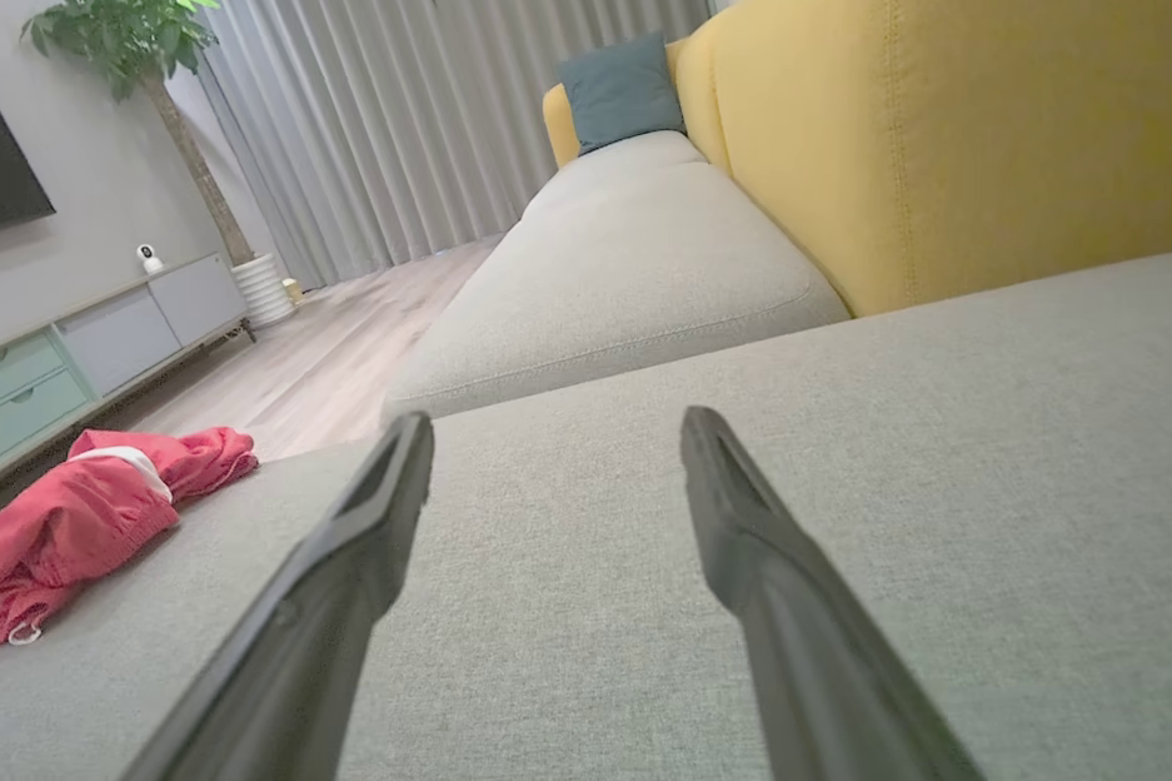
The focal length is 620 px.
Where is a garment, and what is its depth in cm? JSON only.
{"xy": [78, 522], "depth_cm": 41.7}
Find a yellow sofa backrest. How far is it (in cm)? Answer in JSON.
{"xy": [973, 94], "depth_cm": 47.5}
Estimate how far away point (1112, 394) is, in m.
0.282
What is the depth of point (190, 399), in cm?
253.9
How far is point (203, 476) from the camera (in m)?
0.561
